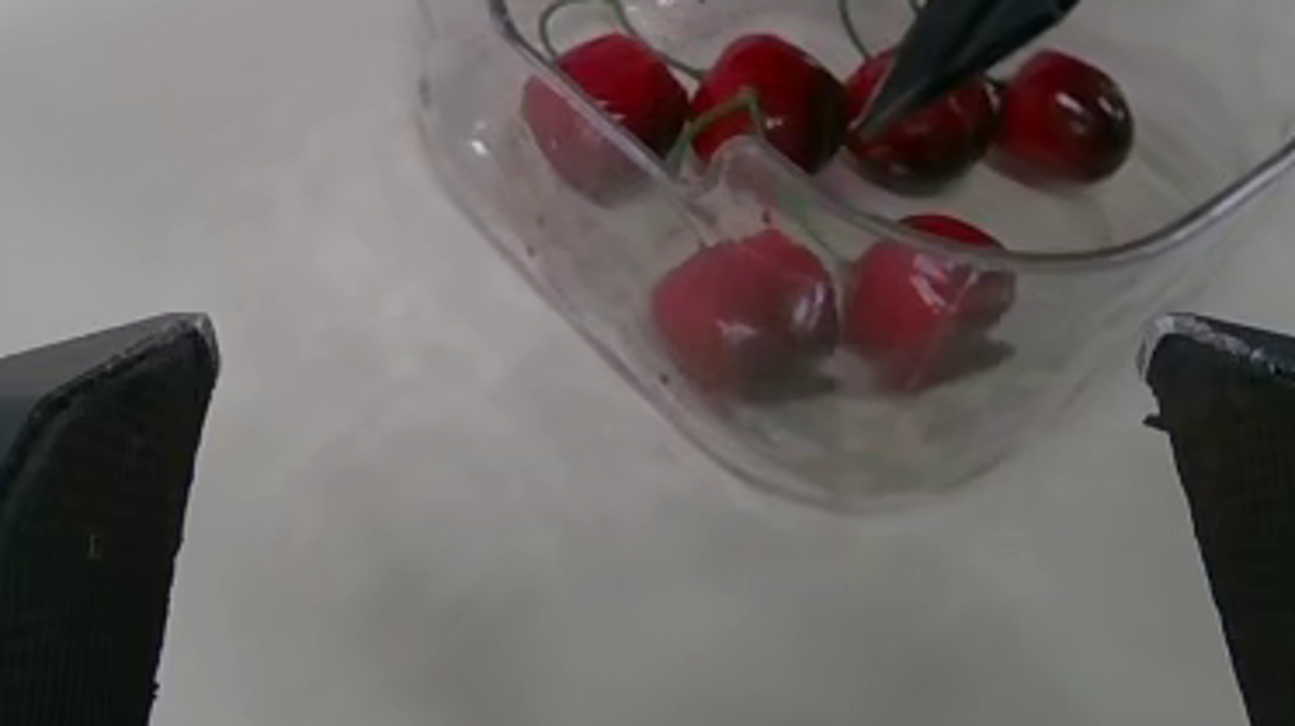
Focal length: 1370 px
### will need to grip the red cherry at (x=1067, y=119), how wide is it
1 in

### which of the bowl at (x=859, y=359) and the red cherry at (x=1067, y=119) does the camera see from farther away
the red cherry

